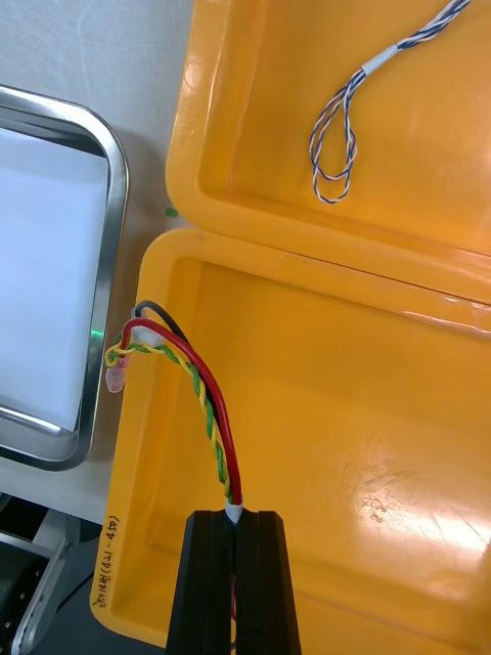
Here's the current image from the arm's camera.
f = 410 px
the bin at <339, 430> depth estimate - 29.4 centimetres
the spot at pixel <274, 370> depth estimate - 28.7 centimetres
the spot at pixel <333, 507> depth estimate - 31.5 centimetres
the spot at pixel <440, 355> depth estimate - 26.6 centimetres
